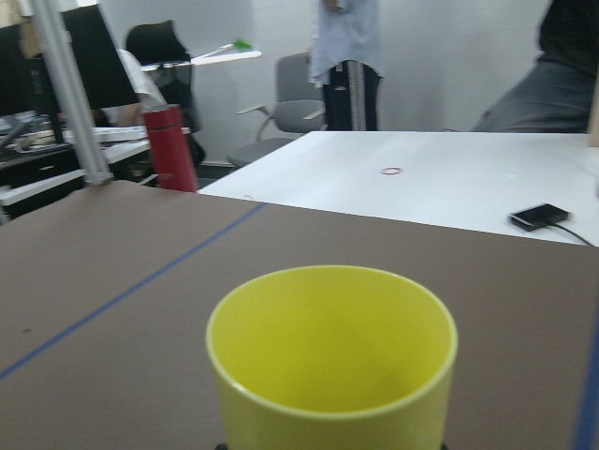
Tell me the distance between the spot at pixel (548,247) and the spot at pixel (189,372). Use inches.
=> 13.8 in or so.
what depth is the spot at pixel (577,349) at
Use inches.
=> Maybe 11.7 in.
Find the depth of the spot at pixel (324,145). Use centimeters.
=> 104.3 cm, roughly.
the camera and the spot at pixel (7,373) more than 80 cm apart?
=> No
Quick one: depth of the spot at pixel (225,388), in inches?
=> 4.5 in, roughly.
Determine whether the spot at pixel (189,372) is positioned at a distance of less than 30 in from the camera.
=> Yes
